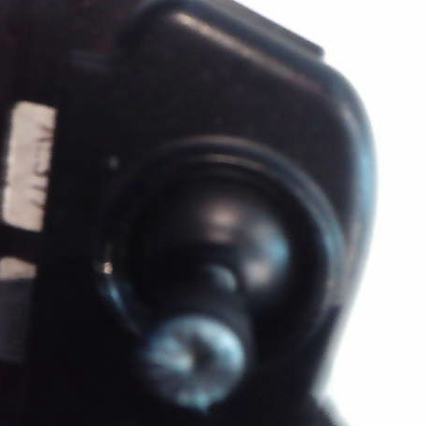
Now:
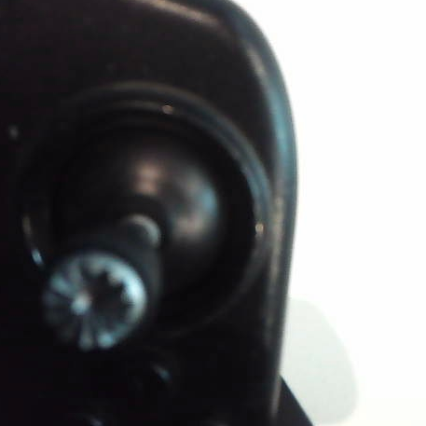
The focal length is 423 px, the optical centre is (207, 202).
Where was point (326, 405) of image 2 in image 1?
out of view
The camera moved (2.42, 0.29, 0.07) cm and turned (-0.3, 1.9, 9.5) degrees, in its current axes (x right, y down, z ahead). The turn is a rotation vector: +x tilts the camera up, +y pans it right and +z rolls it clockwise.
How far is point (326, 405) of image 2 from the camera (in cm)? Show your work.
Same point in image 1: out of view, so can't triangulate
Depth by eye ≈ 10.9 cm
